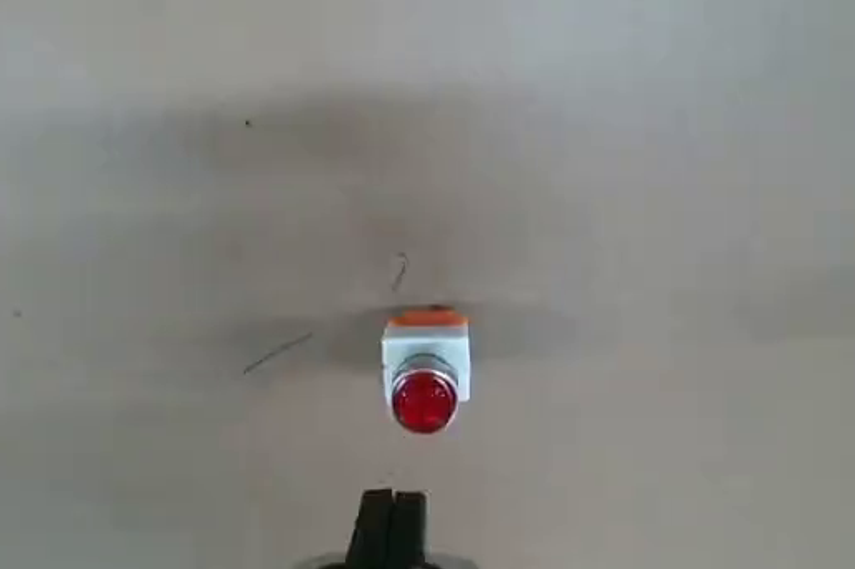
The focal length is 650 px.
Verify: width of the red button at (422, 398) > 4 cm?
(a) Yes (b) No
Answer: b
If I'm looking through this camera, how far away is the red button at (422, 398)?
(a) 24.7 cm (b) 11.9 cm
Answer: a
